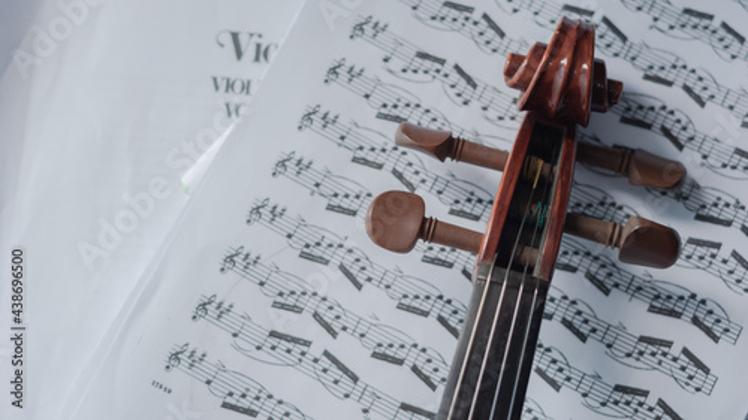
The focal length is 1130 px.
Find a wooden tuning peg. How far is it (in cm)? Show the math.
Position in the image: (415, 226)
Edge pixels: (367, 214), (537, 257)
Span in the image = √((537 − 367)² + (257 − 214)²) = 175 px
Actual span ≈ 5.8 cm
Distance = focal length × actual span / span in the image = 1130 × 5.8 / 175 = 37.5 cm
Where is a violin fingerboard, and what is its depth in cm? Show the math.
Position in the image: (495, 349)
Edge pixels: (471, 417), (521, 274)
Span in the image = √((521 − 471)² + (417 − 274)²) = 151 px
Actual span ≈ 5.0 cm
Distance = focal length × actual span / span in the image = 1130 × 5.0 / 151 = 37.4 cm
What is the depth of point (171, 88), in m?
0.458
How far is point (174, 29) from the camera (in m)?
0.458
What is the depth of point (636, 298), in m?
0.426
